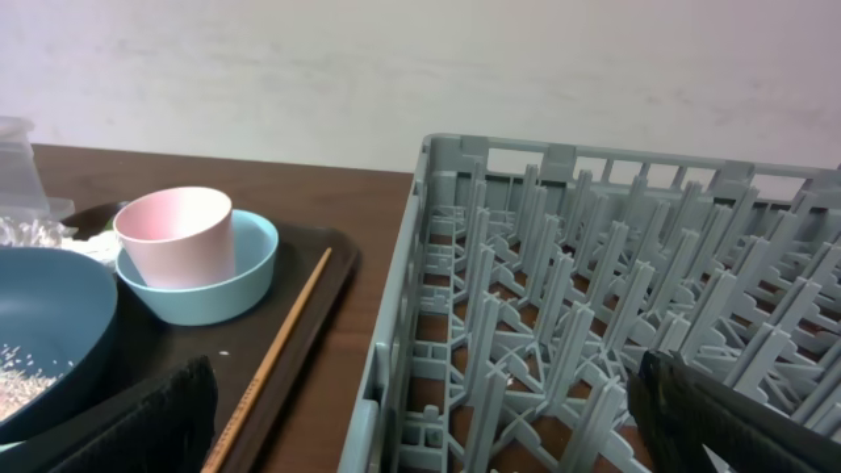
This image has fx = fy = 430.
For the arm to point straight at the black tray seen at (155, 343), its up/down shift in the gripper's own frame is 13.0 cm down.
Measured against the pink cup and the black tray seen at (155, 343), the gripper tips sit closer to the pink cup.
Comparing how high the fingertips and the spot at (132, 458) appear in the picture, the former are higher.
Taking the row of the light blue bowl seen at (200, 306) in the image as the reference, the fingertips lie below it.
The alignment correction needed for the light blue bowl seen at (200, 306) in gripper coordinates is 15.8 cm left and 10.5 cm down.
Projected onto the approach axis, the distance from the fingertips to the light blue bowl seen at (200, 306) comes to 18.6 cm.
